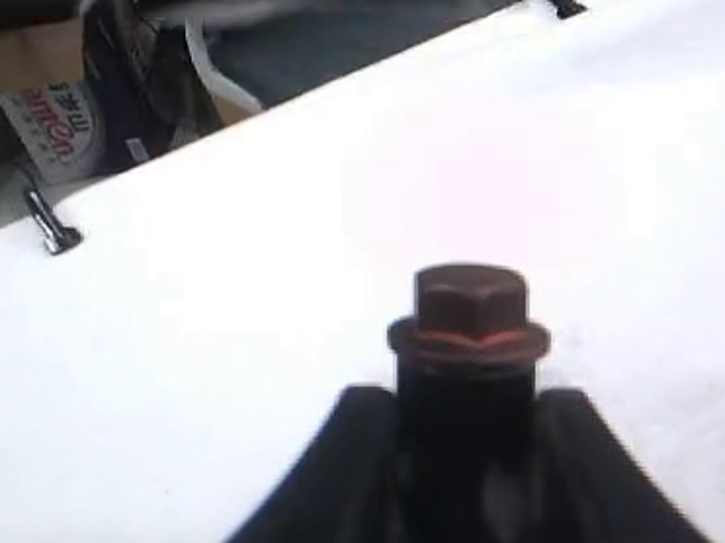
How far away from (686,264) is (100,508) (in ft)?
1.04

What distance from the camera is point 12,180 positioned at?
2199 millimetres

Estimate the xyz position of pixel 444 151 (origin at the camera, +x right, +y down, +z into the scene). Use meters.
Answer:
(0.054, -0.079, 0.629)

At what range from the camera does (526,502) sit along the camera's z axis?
0.361 feet

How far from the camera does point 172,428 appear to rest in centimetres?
51.7

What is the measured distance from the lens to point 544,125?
2.030 ft

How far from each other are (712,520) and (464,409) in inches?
12.84

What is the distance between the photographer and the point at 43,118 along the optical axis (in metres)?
1.88

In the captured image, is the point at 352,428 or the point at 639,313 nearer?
the point at 352,428

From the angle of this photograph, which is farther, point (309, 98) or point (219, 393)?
point (309, 98)

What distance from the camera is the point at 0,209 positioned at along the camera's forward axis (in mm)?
2143

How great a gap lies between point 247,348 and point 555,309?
171 mm

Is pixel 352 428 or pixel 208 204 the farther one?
pixel 208 204

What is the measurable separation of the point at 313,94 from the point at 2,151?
1.67m

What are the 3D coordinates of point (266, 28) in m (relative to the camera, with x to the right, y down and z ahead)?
(-0.149, -0.378, 1.494)

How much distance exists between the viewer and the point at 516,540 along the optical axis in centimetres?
11.0

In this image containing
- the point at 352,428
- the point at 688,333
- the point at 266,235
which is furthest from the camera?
the point at 266,235

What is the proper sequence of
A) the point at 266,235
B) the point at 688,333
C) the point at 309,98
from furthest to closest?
the point at 309,98, the point at 266,235, the point at 688,333

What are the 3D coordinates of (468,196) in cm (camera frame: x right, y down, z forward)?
(6.5, -4.6, 58.9)

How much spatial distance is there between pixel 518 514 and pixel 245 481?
382mm

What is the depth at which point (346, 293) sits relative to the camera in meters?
0.56

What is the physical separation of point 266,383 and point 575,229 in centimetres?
19.1

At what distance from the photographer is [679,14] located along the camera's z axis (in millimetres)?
648
